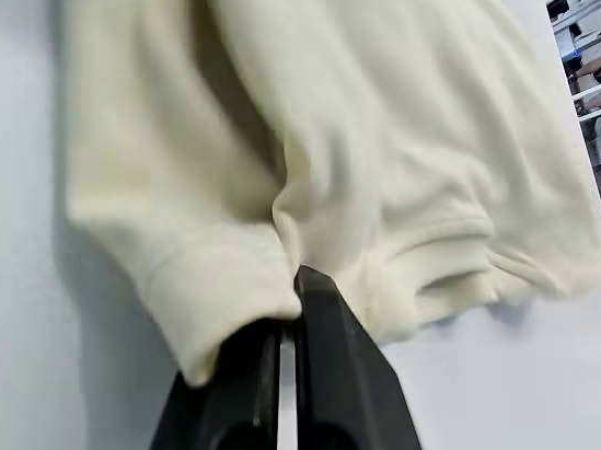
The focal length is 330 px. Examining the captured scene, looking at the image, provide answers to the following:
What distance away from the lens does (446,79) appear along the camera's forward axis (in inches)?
6.27

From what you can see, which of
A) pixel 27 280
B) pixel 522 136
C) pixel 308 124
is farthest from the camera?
pixel 522 136

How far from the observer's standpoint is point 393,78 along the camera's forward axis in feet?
0.453

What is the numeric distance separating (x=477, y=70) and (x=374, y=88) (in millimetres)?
69

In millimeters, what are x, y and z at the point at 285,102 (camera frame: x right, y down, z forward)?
(-4, -31, 88)

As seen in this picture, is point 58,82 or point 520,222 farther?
point 520,222

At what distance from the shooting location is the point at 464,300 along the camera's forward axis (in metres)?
0.149

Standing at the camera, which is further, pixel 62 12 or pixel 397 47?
pixel 397 47

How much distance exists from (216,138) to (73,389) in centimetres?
6.6

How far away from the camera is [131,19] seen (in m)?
0.081

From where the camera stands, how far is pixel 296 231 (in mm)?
91

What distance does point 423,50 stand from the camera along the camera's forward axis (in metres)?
0.153

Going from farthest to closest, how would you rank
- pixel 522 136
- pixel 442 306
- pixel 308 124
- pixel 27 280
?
pixel 522 136 → pixel 442 306 → pixel 308 124 → pixel 27 280

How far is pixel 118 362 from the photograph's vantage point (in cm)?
7.2

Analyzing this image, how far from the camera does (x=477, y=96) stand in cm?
16.6

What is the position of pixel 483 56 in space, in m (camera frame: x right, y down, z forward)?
(0.090, -0.083, 0.175)

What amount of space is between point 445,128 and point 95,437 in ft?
0.539

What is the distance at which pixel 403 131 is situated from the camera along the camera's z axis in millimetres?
139

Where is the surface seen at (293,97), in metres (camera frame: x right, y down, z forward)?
(-0.002, -0.033, 0.089)

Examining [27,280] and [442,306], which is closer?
[27,280]

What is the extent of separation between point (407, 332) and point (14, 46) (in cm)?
13.5

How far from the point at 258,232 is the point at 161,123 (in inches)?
1.37
